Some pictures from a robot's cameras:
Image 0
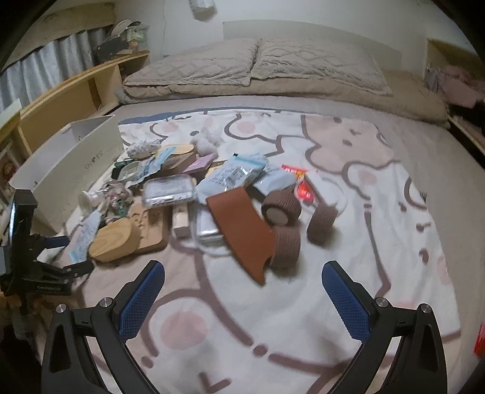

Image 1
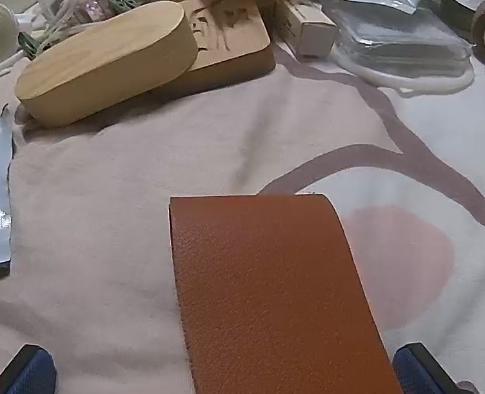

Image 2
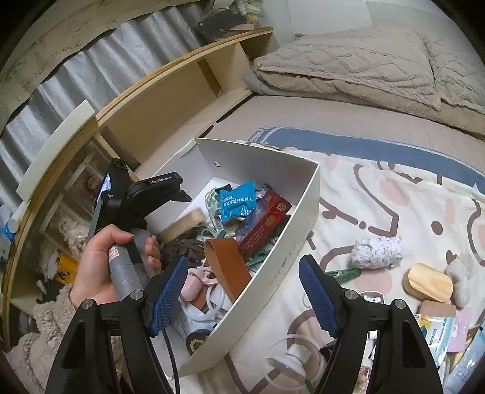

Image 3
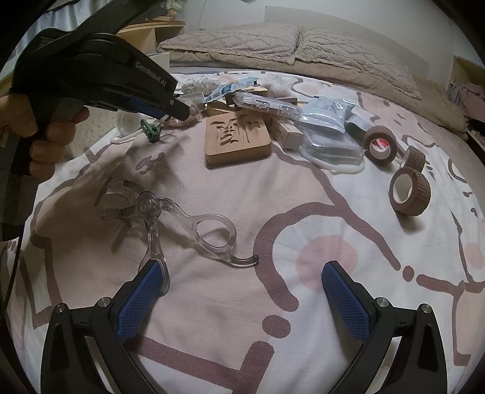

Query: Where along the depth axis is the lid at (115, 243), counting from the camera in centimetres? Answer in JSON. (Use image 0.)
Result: {"value_cm": 18.8}
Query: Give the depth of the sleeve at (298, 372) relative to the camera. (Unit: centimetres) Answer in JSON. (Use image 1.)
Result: {"value_cm": 8.2}
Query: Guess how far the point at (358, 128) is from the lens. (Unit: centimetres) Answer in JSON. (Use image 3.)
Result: {"value_cm": 19.6}
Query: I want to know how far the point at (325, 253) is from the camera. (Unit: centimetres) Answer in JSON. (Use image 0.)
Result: {"value_cm": 19.5}
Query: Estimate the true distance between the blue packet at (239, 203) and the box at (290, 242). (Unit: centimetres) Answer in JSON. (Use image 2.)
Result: {"value_cm": 12.4}
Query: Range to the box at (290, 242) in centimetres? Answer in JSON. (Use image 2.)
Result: {"value_cm": 21.1}
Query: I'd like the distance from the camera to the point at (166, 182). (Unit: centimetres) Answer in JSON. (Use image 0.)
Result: {"value_cm": 24.3}
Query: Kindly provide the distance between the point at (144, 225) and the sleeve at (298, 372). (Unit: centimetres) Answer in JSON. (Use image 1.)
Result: {"value_cm": 6.9}
